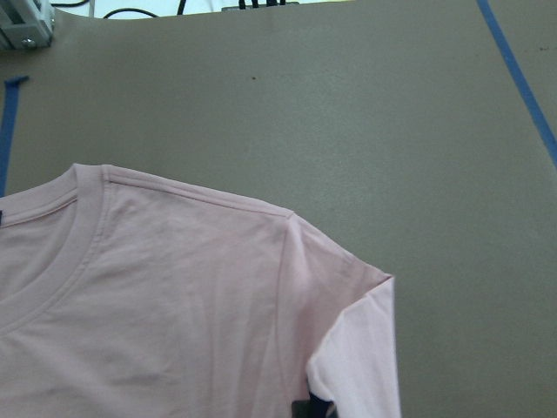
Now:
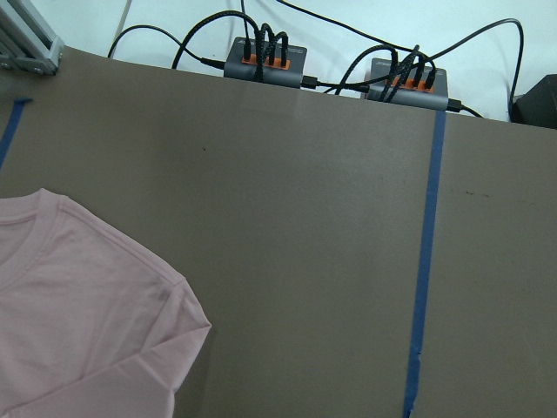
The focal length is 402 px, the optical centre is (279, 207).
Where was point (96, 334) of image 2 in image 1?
[210, 311]
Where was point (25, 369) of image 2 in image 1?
[126, 391]
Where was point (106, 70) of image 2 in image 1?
[107, 30]
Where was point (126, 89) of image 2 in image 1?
[141, 42]
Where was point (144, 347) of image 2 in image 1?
[281, 303]
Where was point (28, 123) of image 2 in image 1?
[30, 102]
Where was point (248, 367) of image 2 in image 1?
[415, 284]
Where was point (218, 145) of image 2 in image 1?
[270, 70]
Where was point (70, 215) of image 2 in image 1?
[122, 184]
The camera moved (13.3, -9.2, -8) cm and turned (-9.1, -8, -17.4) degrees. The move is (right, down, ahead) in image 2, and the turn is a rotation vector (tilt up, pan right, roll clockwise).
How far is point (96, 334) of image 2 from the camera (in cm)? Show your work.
Same point in image 1: (210, 311)
Lens distortion: small
With the camera's turn undone = (210, 311) rotated by (9.1, 8, 17.4) degrees = (250, 229)
Shift in x = 250 − 96 = 154 px
Pixels from centre = 250 − 279 = -29 px
Depth = (focal length × move right − pixels from centre × move ahead) / shift = (402 × 13.3 − (-29) × (-8)) / 154 = (5346.6 − 232) / 154 = 5114.6 / 154 = 33.2 cm
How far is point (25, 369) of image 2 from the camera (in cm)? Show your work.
Same point in image 1: (126, 391)
Lens distortion: small
With the camera's turn undone = (126, 391) rotated by (9.1, 8, 17.4) degrees = (159, 273)
Shift in x = 159 − 25 = 134 px
Pixels from centre = 159 − 279 = -120 px
Depth = (focal length × move right − pixels from centre × move ahead) / shift = (402 × 13.3 − (-120) × (-8)) / 134 = (5346.6 − 960) / 134 = 4386.6 / 134 = 32.7 cm
